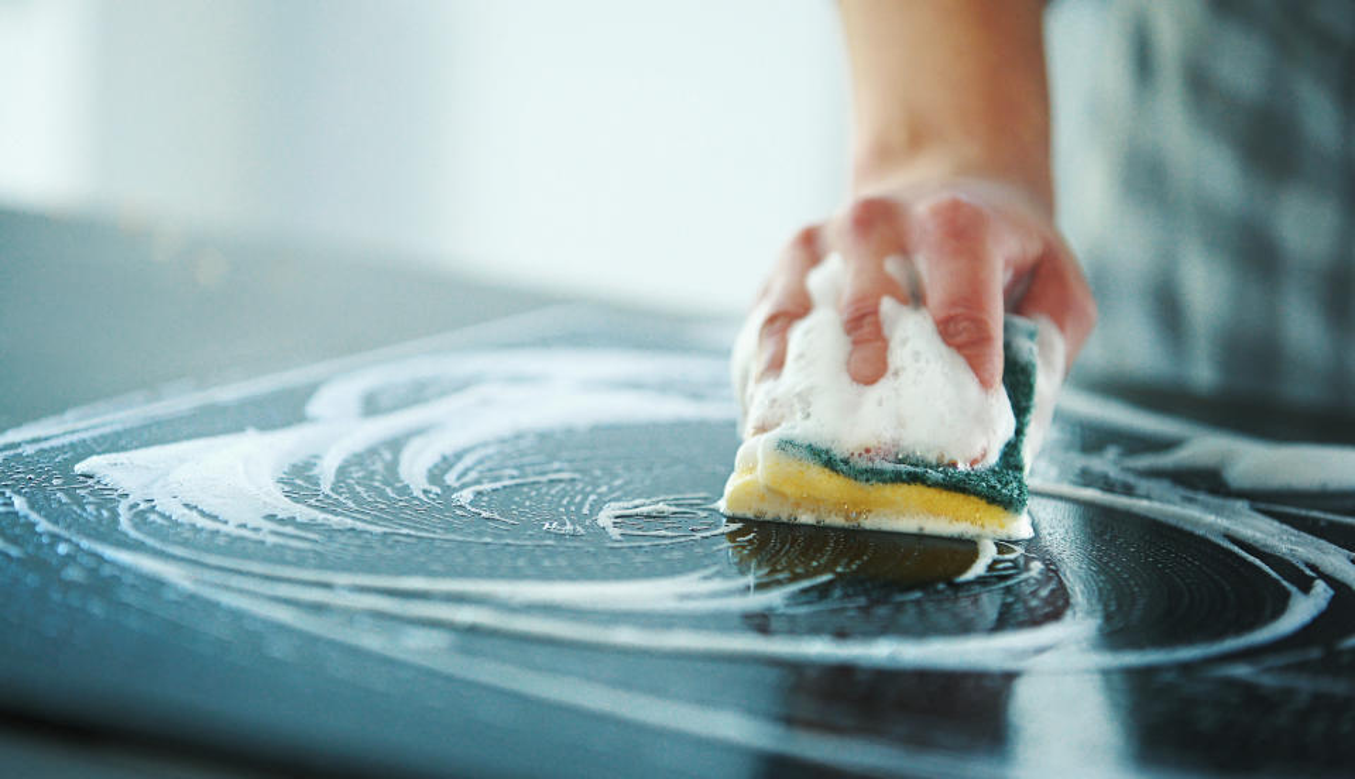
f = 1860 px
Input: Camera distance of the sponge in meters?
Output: 0.470 meters
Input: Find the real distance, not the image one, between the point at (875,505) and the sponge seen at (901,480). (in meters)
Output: 0.009 meters
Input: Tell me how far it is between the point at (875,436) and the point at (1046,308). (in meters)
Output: 0.098 meters
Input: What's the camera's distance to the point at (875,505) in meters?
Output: 0.470 meters
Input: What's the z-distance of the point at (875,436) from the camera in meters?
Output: 0.475 meters
